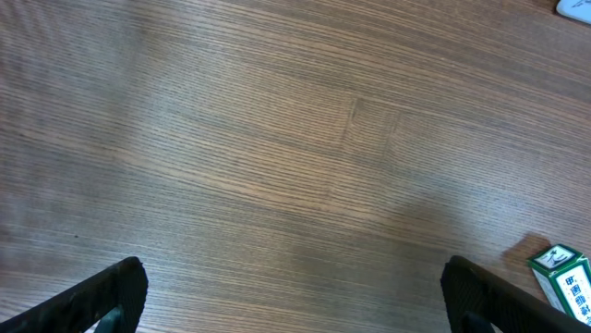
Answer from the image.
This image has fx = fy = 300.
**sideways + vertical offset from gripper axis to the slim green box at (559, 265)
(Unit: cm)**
22.3 to the right, 11.2 down

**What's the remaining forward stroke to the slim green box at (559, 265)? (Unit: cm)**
11.9

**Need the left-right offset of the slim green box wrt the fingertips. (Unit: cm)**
22.3 to the right

